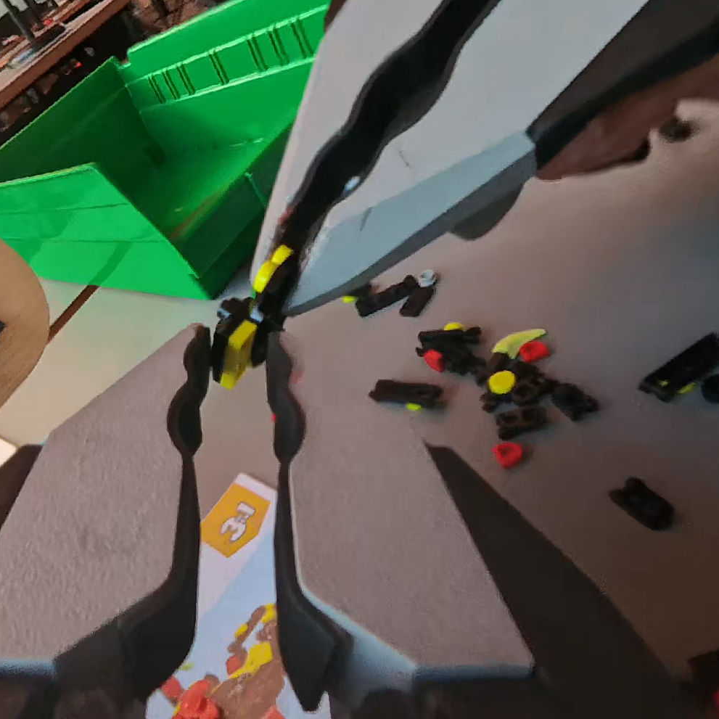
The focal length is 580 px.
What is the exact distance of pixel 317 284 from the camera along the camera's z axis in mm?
143

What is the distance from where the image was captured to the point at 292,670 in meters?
0.08

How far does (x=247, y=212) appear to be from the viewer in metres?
0.33

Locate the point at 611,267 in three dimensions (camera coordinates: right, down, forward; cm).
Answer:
(8.6, -3.3, 24.0)

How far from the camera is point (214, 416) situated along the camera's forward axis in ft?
0.86

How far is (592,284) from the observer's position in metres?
0.24

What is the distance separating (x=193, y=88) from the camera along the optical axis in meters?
0.50

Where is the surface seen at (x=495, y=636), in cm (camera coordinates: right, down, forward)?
(1.4, 3.2, 7.0)

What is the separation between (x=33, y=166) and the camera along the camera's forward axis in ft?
1.58

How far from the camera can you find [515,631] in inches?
2.80

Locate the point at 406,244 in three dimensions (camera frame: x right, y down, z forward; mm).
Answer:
(8, -26, 141)

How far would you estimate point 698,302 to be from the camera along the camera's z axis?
0.706 feet
